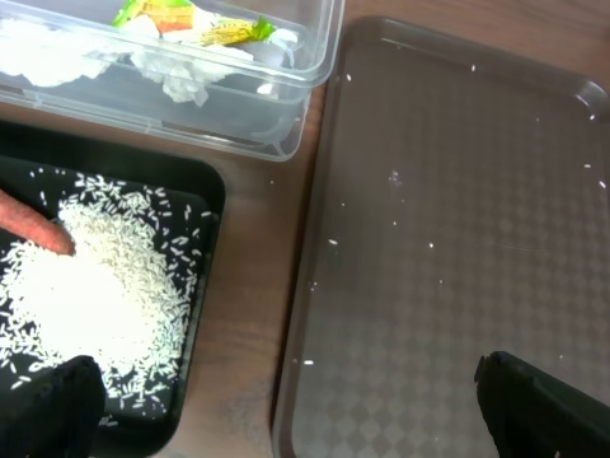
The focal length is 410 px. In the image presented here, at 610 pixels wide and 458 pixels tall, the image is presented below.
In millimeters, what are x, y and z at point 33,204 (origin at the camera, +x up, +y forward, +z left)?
(18, 286, 195)

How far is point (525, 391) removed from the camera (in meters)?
0.079

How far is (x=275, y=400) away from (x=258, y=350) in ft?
0.116

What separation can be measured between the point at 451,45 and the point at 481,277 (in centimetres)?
22.9

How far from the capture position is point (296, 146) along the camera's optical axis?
34.1cm

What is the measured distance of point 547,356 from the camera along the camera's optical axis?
338mm

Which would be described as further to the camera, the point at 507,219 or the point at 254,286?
the point at 507,219

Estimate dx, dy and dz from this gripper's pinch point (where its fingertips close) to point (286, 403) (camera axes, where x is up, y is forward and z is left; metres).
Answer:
(-0.087, 0.189, 0.008)

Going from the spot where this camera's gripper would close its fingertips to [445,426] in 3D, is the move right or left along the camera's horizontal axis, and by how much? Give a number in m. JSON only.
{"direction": "right", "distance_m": 0.107}

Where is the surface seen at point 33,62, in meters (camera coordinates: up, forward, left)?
(0.121, 0.291, 0.199)

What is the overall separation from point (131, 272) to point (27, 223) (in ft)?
0.243

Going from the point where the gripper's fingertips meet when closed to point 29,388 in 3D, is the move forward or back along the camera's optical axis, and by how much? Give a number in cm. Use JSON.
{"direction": "back", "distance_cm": 2.3}

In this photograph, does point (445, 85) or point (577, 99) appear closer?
point (445, 85)

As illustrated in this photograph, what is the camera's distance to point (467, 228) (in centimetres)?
35.7

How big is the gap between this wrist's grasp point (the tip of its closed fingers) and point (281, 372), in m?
0.209

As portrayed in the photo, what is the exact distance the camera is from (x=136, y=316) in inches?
10.91

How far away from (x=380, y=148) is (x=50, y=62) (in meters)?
0.267

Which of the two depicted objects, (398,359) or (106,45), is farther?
(398,359)

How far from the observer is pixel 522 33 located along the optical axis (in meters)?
0.450

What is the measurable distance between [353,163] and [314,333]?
0.477 feet

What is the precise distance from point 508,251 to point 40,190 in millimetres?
377

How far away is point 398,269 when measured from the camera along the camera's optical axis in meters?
0.332

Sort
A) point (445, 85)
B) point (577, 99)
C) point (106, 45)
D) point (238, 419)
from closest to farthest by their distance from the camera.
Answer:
point (106, 45) < point (238, 419) < point (445, 85) < point (577, 99)

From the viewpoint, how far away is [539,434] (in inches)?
3.00

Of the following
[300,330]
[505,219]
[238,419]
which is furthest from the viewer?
[505,219]

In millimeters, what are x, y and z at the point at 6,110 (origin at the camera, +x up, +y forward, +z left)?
(90, 302, 227)

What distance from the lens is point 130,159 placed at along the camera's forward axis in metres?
0.290
